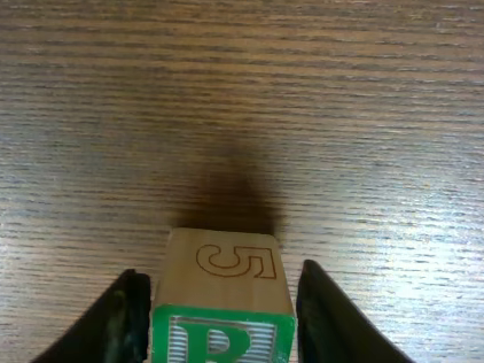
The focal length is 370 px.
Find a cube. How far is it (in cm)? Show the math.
Position in the image: (224, 322)
Opposite edges: (155, 295), (288, 295)
Size in the image = 288 - 155 = 133 px
Actual size ≈ 2.9 cm
Distance = focal length * actual size / size in the image = 370 * 2.9 / 133 = 8.1 cm
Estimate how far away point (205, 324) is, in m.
0.077
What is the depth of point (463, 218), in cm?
10.2
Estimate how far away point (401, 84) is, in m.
0.090
